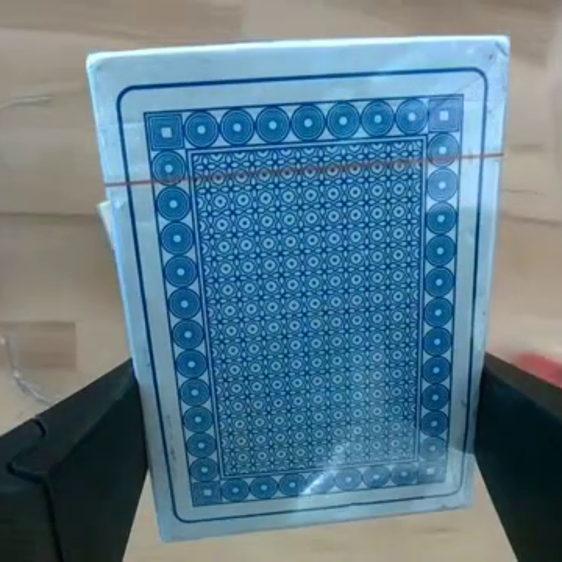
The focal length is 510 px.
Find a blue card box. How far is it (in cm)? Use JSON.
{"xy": [300, 283], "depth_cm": 8.2}
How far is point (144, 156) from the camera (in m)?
0.07
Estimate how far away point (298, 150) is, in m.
0.08
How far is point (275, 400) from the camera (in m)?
0.09
